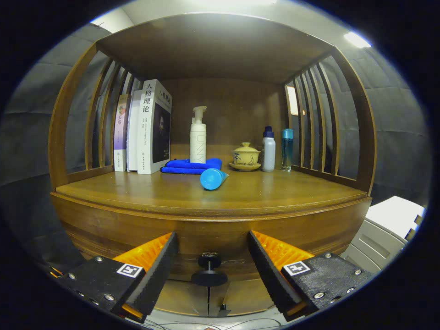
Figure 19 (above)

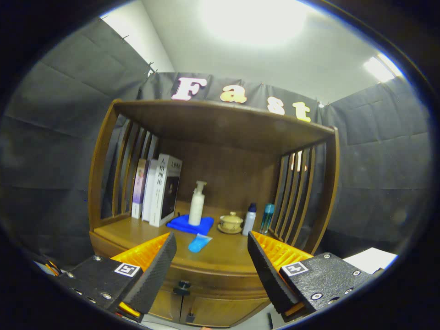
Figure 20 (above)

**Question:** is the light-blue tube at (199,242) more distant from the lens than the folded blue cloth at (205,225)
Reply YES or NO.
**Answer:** NO

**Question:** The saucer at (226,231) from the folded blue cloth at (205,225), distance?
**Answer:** 0.076m

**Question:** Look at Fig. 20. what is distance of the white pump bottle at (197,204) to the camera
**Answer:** 0.487m

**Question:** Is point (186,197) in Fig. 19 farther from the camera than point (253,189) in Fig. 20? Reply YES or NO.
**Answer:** NO

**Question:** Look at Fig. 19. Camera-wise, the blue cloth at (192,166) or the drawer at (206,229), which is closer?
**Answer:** the drawer

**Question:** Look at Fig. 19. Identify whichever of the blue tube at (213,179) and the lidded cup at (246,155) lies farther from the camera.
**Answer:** the lidded cup

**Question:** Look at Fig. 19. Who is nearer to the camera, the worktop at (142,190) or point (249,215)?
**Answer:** point (249,215)

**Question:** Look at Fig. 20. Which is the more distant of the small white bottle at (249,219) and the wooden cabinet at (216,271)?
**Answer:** the small white bottle

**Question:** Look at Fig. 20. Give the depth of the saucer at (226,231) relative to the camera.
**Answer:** 0.468m

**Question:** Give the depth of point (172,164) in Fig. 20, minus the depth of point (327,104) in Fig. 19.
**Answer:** 0.203m

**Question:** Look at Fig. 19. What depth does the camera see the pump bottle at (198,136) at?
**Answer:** 0.375m

